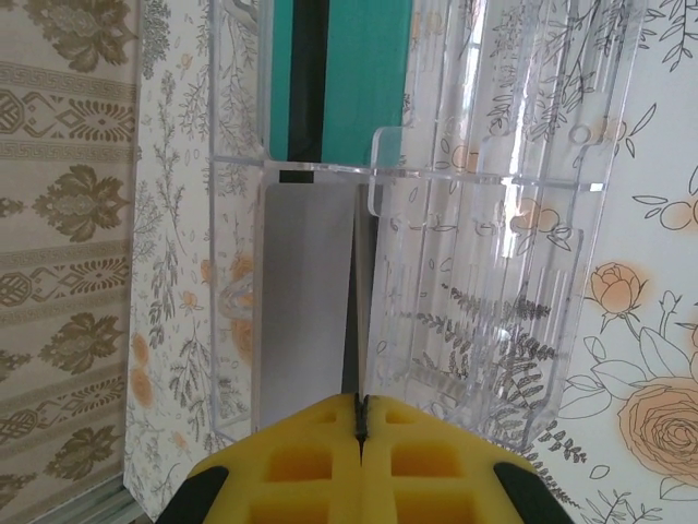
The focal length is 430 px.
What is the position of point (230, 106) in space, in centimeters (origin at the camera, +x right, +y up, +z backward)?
(-7.7, 9.9, -26.8)

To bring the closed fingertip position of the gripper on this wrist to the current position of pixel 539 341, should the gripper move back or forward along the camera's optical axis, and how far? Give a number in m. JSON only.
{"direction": "forward", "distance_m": 0.085}

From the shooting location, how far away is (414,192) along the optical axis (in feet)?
0.664

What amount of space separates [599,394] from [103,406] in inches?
18.96

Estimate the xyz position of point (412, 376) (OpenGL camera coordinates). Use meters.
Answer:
(0.031, -0.058, -0.219)

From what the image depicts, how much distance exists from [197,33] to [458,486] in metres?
0.306

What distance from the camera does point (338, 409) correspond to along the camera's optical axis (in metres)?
0.082

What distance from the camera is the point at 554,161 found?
0.541 feet

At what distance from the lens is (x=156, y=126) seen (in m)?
0.319

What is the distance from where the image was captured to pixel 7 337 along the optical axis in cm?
35.7

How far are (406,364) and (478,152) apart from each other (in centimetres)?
11.0

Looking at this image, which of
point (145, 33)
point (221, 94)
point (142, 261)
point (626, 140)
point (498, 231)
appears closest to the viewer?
point (626, 140)

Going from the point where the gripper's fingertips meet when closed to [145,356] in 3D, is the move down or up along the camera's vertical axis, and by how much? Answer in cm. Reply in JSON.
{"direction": "down", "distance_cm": 5.1}

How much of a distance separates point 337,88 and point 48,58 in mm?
304

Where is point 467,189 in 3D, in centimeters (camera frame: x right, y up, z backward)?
(5.0, 3.2, -18.7)

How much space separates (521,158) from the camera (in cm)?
17.2

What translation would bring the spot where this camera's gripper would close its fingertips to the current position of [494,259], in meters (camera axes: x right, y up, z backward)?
(0.060, 0.036, -0.091)

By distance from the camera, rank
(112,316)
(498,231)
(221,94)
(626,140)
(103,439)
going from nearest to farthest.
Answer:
(626,140) < (498,231) < (221,94) < (112,316) < (103,439)

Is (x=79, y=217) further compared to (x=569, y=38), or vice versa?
(x=79, y=217)

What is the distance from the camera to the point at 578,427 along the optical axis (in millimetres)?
175

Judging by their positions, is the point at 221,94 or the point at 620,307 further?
the point at 221,94

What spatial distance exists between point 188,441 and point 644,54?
400mm

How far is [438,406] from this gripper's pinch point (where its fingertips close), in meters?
0.132

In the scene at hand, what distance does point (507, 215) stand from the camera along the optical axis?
179mm

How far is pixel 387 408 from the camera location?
83mm

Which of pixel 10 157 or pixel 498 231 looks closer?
pixel 498 231

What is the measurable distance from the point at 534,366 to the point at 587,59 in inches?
4.81
